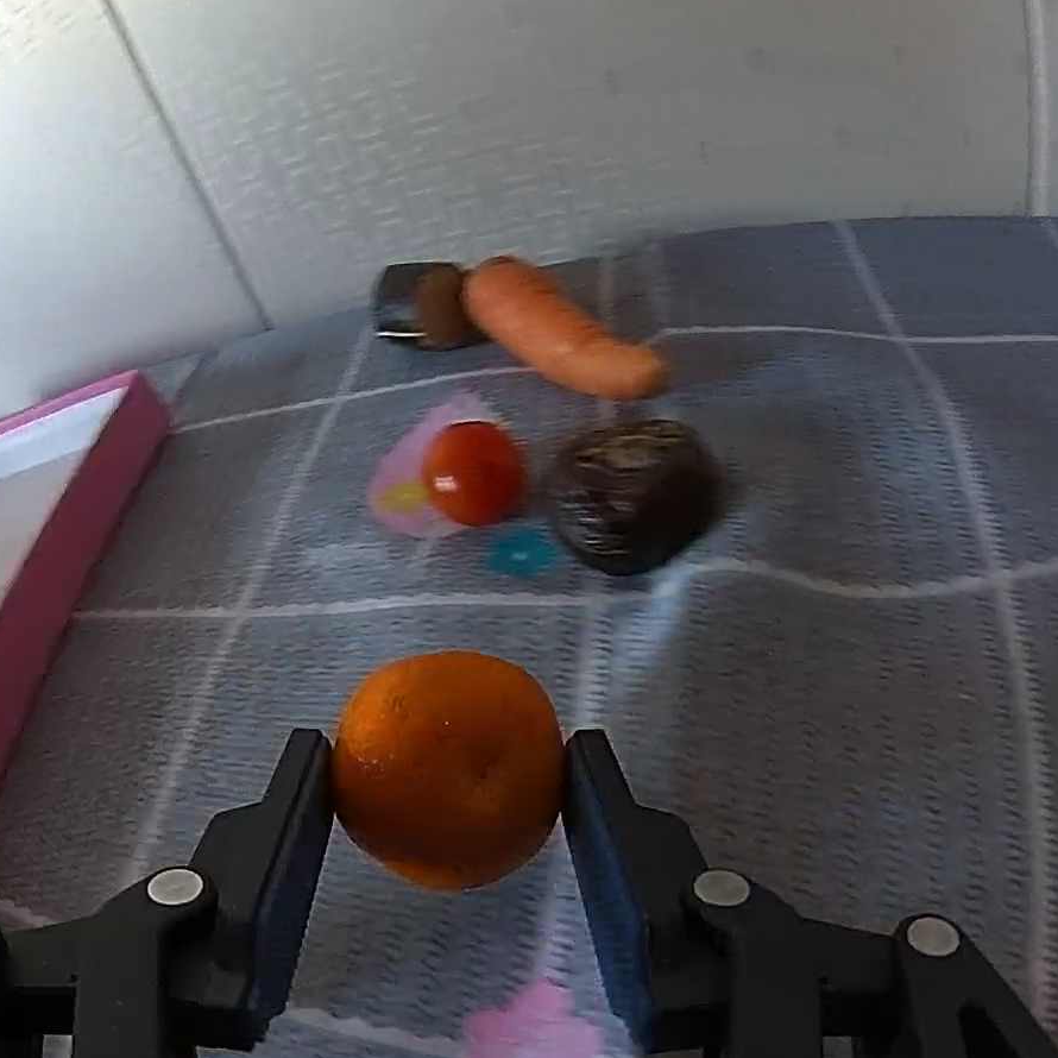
To focus on the dark wrinkled fruit near 629,492 instead of the carrot, should a photographer set the lens farther or nearer?
Options: nearer | farther
Answer: nearer
Would a line sliding down from the top of the photo reach the dark wrinkled fruit near 629,492 before the carrot?
Options: no | yes
Answer: no
